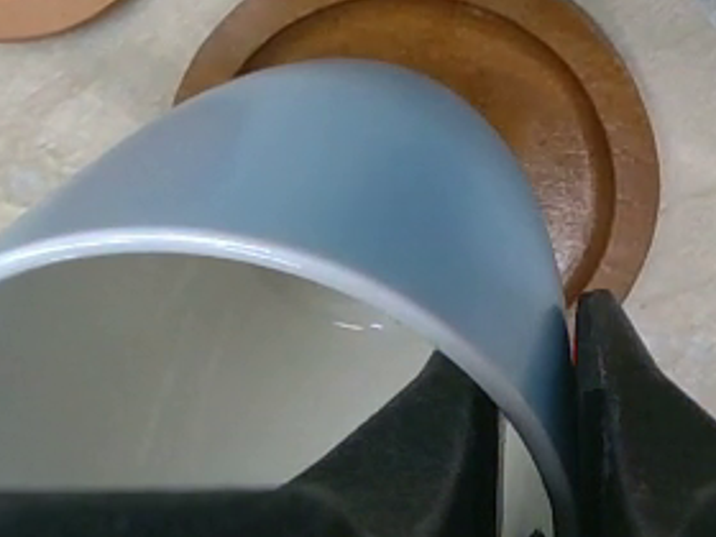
Note to self: check how much farther the spot at (x=44, y=228) is from the camera than the spot at (x=343, y=533).
A) 2.0 centimetres
B) 7.1 centimetres
C) 1.1 centimetres
D) 3.8 centimetres
-> B
Depth estimate for the spot at (x=236, y=244), please.
A) 40.0 centimetres
B) 9.8 centimetres
C) 19.8 centimetres
D) 4.9 centimetres
-> B
From where this photo was taken, how far away is the spot at (x=103, y=313)?
A) 66.4 centimetres
B) 7.6 centimetres
C) 32.3 centimetres
D) 15.7 centimetres
-> D
Compute the depth of the spot at (x=515, y=249) in camera coordinates.
A) 27.4 centimetres
B) 13.2 centimetres
-> B
How far does the camera sit from the spot at (x=14, y=346)?
A) 13.8 centimetres
B) 7.9 centimetres
C) 23.9 centimetres
-> A
